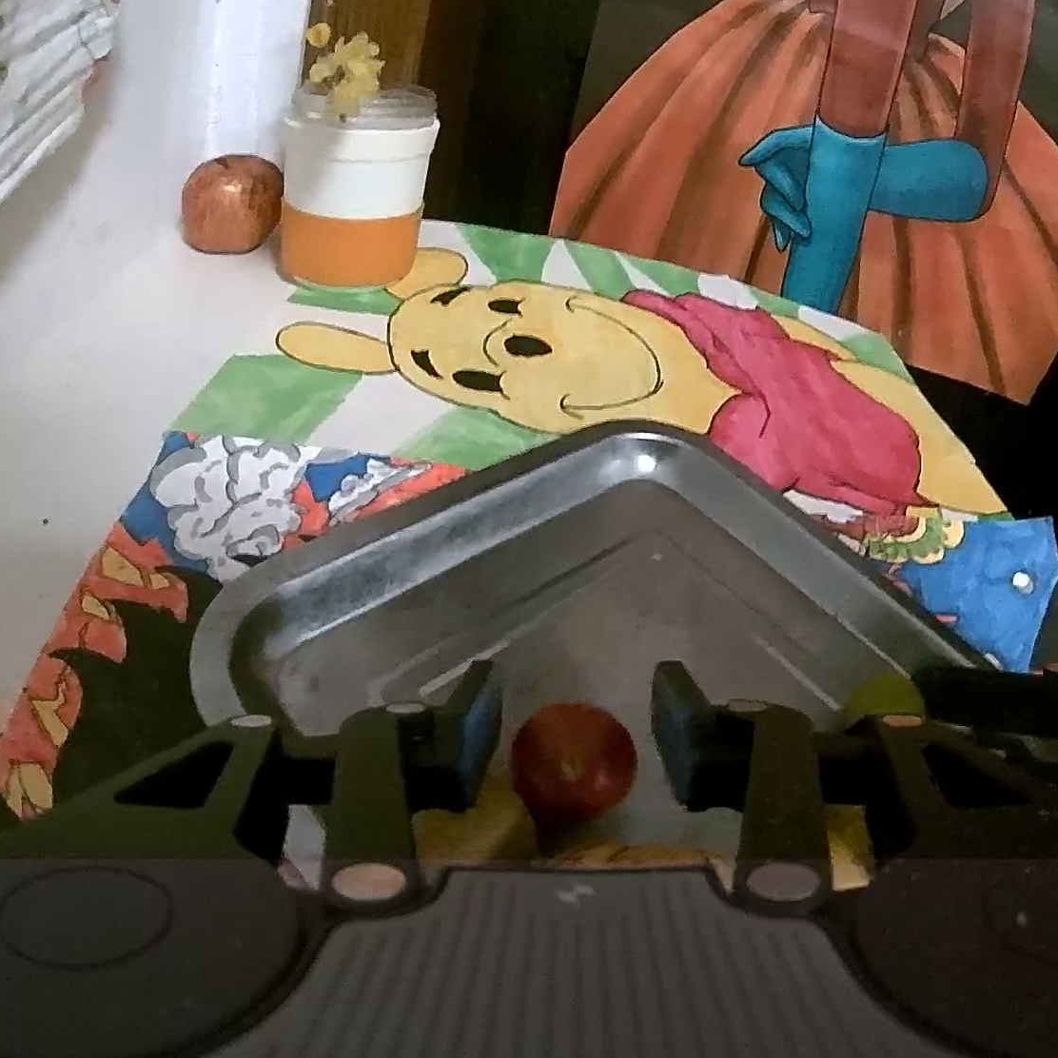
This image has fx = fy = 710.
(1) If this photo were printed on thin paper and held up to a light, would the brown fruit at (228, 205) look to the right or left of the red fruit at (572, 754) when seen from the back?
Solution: right
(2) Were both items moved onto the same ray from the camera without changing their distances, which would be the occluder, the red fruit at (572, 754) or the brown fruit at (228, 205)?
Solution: the red fruit
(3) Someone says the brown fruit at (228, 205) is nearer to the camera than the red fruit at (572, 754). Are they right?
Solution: no
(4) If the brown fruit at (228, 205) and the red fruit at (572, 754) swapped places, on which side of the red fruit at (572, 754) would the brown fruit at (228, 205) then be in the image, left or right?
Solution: right
